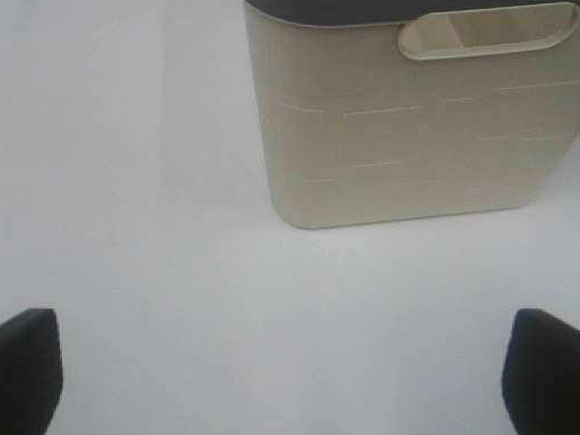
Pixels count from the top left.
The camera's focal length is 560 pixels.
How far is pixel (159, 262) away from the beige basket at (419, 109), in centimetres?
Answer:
21.5cm.
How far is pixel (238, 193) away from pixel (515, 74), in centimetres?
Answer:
22.5cm.
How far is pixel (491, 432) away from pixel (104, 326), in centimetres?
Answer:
25.4cm.
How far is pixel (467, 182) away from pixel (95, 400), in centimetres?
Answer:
28.7cm.
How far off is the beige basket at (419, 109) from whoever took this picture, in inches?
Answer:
12.5in.
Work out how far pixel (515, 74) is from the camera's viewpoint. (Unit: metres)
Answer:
0.315m.
